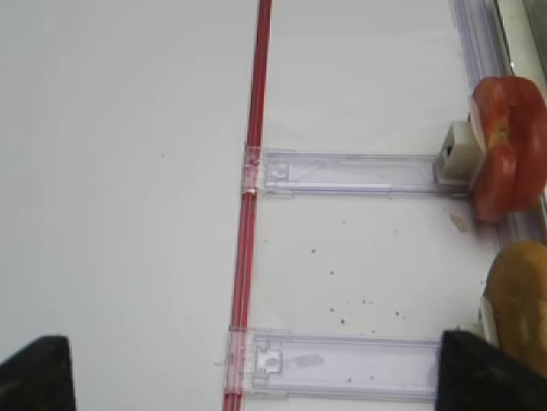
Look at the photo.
> Say whether the red strip near (x=233, y=398) is less than 31 centimeters from the pincer tips. True or false?
True
> Say whether the red tomato slice near (x=493, y=189) is less than 12 centimeters from the pincer tips. True or false?
False
